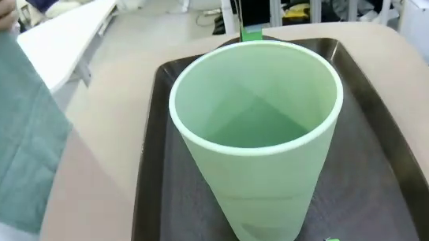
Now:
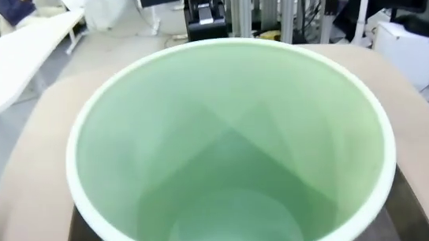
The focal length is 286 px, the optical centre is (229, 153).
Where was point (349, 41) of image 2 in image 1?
[377, 13]
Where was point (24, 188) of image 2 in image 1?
[89, 154]
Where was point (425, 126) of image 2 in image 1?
out of view
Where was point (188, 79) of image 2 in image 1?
[232, 66]
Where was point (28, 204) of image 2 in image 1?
[95, 166]
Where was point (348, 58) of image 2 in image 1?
[366, 35]
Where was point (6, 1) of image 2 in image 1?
out of view
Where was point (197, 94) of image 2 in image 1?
[239, 75]
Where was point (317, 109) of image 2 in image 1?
[312, 83]
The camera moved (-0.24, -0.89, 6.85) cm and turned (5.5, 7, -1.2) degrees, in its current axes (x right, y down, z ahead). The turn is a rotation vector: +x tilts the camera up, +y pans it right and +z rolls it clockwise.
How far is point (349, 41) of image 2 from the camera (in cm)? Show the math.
Same point in image 1: (377, 13)
Lens distortion: too large to triangulate
Depth ≈ 222.9 cm
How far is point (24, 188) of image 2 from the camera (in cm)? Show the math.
Same point in image 1: (89, 154)
Lens distortion: too large to triangulate
Depth ≈ 26.2 cm
